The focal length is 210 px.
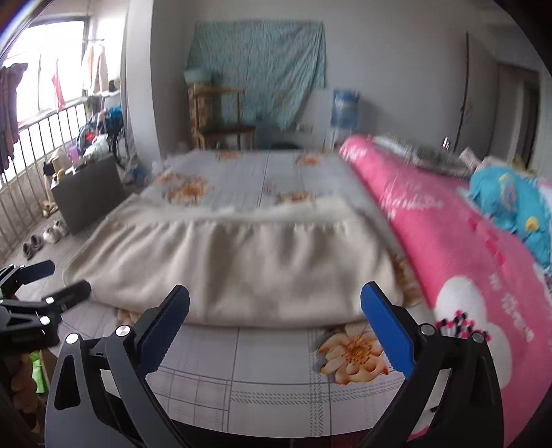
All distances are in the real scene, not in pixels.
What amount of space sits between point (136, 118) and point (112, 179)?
1.972ft

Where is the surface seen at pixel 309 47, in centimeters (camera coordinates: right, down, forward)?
(32.9, -163.7, 138.0)

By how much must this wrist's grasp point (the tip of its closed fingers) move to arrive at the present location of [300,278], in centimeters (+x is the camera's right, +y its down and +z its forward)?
(3.1, 2.4, 11.8)

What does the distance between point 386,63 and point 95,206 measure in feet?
9.092

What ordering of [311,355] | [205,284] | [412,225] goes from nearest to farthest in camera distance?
[311,355], [205,284], [412,225]

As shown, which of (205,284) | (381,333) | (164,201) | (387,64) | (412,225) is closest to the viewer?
(381,333)

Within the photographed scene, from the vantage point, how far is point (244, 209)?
0.370 meters

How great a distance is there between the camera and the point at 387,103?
1.610m

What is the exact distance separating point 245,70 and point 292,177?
1.697 metres

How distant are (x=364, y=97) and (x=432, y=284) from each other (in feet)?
6.620

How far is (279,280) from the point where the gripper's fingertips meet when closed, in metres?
0.121

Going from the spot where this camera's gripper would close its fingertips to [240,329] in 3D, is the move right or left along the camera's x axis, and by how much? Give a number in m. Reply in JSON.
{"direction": "left", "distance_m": 0.038}

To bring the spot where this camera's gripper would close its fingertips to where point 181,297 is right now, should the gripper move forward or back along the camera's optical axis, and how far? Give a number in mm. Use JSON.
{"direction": "back", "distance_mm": 30}

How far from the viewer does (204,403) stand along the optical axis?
0.148 m

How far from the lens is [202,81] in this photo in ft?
4.842

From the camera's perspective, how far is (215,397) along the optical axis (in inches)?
6.09

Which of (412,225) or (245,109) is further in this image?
(245,109)

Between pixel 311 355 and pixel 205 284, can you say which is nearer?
pixel 311 355

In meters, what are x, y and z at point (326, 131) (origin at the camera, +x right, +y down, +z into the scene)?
(0.520, -0.932, 1.865)

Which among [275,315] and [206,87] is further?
[206,87]

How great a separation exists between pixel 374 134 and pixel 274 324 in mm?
2173

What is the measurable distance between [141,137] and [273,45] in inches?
56.57

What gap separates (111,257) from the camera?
269 millimetres

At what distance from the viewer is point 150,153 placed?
1546 mm

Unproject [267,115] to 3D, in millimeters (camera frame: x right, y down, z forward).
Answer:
(-54, -1075, 1824)

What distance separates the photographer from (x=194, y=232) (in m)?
0.282

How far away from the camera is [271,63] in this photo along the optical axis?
151.5 centimetres
